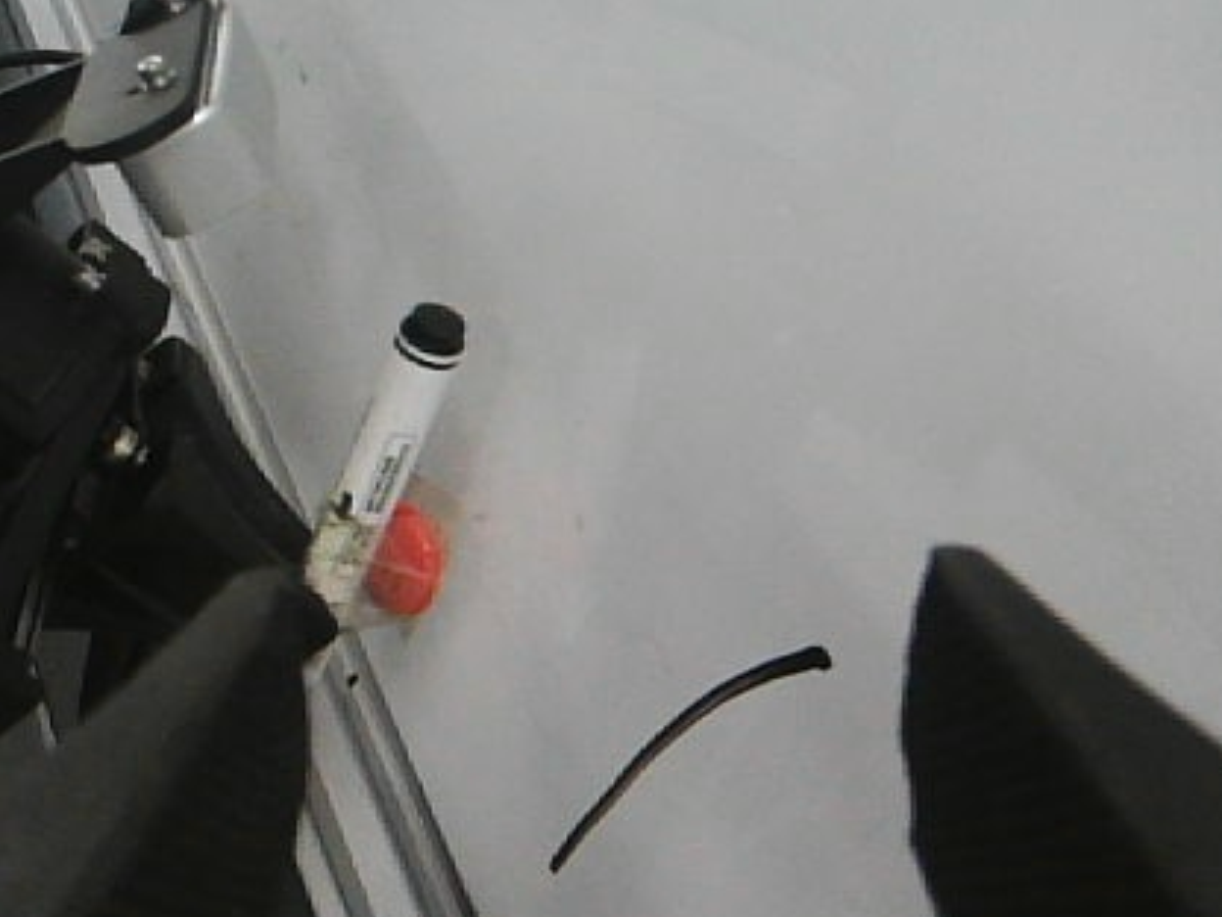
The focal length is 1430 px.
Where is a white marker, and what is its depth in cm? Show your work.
Pixel: (427, 348)
Edges: (322, 595), (446, 306)
Apparent span = √((446 − 322)² + (595 − 306)²) = 314 px
Physical span ≈ 7.7 cm
Depth = focal length × physical span / apparent span = 1430 × 7.7 / 314 = 35.1 cm
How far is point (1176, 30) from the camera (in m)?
0.189
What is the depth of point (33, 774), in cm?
8.1
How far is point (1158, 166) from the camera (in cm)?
19.2
